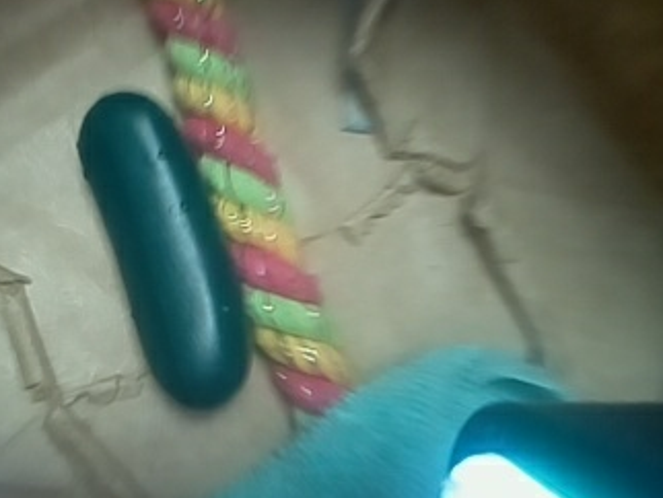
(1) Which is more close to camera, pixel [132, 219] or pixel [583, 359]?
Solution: The nearer one is pixel [132, 219].
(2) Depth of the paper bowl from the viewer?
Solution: I can't find the paper bowl in this picture.
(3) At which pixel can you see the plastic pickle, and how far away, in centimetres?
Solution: [163, 250], 14.8 centimetres
